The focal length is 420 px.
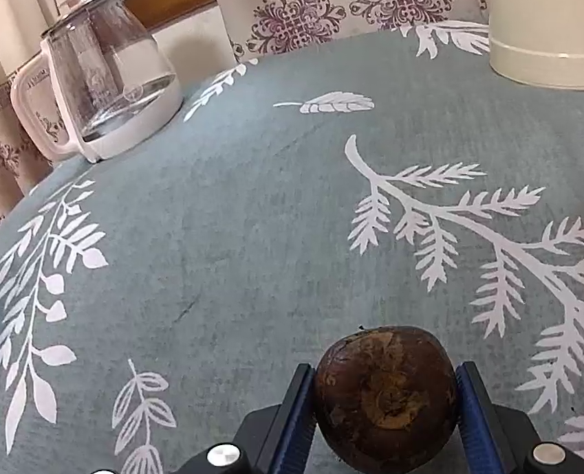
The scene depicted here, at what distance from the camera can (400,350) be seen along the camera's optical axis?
10.5 centimetres

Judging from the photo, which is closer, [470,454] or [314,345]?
[470,454]

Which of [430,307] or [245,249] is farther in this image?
[245,249]

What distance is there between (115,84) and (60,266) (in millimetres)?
265

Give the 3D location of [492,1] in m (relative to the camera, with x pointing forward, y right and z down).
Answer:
(0.274, 0.149, -0.194)

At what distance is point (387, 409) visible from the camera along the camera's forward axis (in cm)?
9.7

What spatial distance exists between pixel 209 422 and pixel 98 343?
102 mm

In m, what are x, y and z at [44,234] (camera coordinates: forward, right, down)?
(0.373, -0.251, -0.007)

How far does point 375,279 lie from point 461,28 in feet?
1.169

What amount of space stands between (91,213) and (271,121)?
181mm

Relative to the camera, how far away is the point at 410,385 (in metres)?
0.099

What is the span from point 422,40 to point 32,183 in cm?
79.3

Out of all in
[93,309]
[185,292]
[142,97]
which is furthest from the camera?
[142,97]

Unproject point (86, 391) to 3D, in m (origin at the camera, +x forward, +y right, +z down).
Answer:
(0.194, -0.112, 0.077)

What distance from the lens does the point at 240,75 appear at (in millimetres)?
502

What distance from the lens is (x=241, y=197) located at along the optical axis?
27.0 centimetres

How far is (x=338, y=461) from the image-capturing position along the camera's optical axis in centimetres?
12.4

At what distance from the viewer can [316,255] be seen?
0.668 feet

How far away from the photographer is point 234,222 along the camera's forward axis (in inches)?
9.93

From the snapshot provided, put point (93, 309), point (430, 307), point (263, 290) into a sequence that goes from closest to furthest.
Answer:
1. point (430, 307)
2. point (263, 290)
3. point (93, 309)

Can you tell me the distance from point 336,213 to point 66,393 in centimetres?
18.0

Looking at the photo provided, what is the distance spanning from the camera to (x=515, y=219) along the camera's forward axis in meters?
0.173
